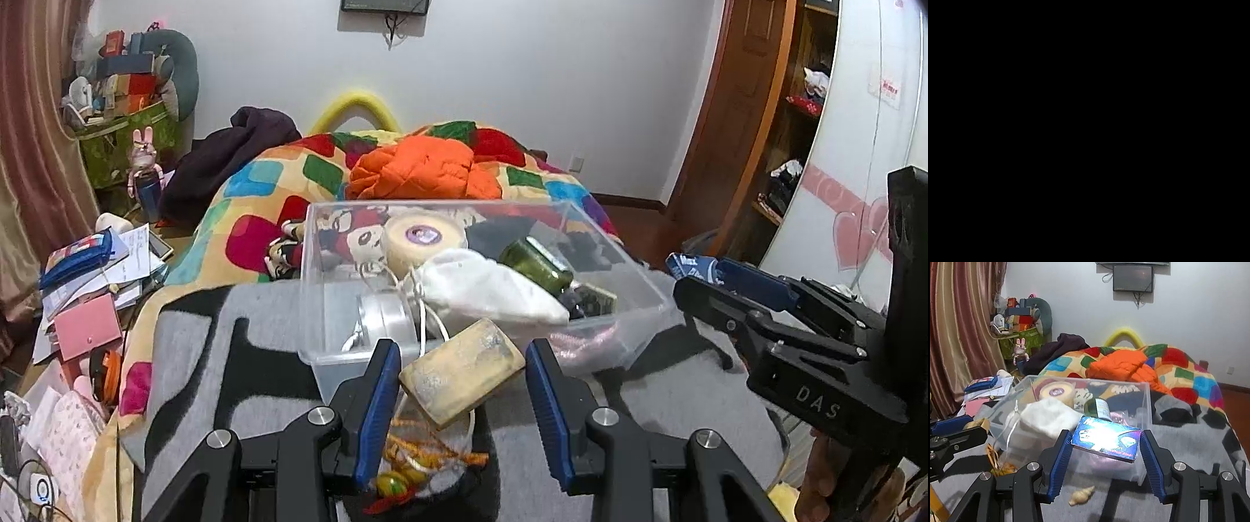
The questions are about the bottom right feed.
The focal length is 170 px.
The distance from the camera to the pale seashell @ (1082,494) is 18.8 cm.
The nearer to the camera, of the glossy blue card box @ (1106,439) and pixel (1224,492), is pixel (1224,492).
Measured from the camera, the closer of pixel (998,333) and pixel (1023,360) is pixel (1023,360).
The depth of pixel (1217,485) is 5.6 cm.
